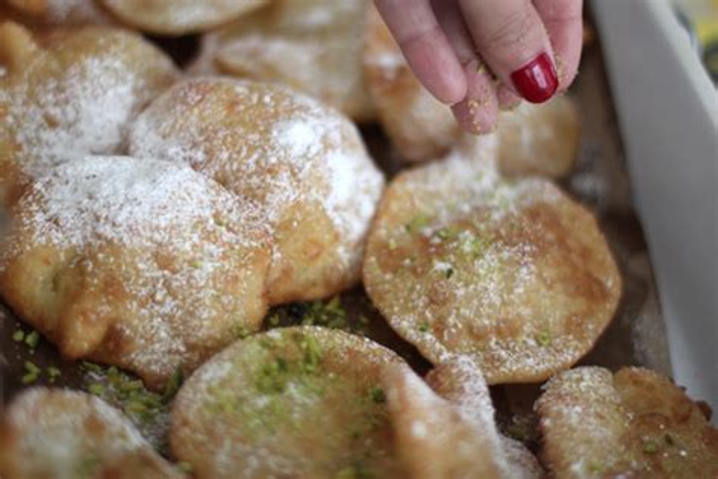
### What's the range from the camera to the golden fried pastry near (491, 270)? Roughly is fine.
It's roughly 36 cm from the lens.

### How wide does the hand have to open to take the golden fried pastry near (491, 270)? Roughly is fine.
It measures about 7 cm.

